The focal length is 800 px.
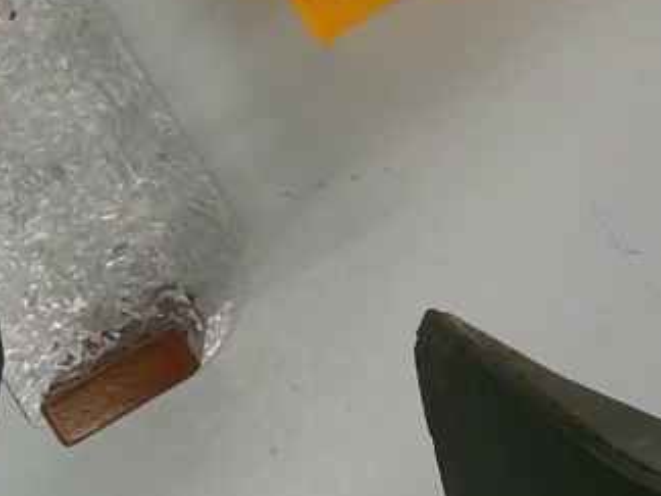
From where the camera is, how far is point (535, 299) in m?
0.378

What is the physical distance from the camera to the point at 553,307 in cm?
37.9

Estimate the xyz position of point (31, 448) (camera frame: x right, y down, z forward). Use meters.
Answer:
(-0.140, 0.094, 0.359)

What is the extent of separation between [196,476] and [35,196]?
149 mm

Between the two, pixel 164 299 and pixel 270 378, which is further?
pixel 270 378

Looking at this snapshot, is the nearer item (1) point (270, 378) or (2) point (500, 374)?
(2) point (500, 374)

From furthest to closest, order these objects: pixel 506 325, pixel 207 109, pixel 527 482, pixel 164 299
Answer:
pixel 506 325 > pixel 207 109 > pixel 164 299 > pixel 527 482

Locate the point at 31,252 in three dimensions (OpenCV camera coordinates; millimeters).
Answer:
(-133, 2, 342)

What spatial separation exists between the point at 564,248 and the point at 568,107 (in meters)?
0.063

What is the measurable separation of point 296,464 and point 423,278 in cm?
10.4

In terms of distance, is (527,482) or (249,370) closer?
(527,482)

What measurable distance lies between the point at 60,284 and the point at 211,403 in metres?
0.088

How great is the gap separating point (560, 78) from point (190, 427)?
229 millimetres

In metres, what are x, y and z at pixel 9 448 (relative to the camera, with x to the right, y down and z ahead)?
(-0.151, 0.094, 0.358)

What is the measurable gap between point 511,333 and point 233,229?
0.442ft

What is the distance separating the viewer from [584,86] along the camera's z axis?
0.371 meters

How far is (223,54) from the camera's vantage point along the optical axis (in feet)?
1.154

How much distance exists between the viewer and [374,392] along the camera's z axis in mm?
374

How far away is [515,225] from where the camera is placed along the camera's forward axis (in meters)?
0.374

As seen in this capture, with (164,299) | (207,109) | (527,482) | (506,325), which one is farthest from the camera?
(506,325)

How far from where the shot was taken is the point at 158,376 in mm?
281

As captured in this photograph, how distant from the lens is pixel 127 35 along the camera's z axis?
346mm

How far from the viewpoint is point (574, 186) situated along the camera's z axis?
0.375 meters
